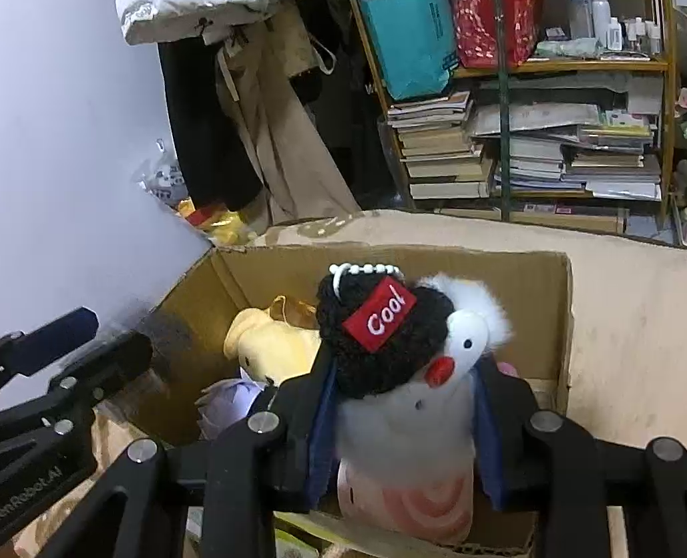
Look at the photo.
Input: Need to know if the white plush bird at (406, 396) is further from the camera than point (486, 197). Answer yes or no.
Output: no
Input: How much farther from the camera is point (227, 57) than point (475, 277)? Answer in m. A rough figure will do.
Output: about 0.60 meters
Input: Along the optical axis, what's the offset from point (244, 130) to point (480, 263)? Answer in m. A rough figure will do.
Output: about -0.74 meters
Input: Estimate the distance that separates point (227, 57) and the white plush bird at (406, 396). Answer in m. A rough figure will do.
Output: about 0.93 meters
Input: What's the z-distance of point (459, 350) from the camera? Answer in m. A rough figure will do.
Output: about 0.10 meters
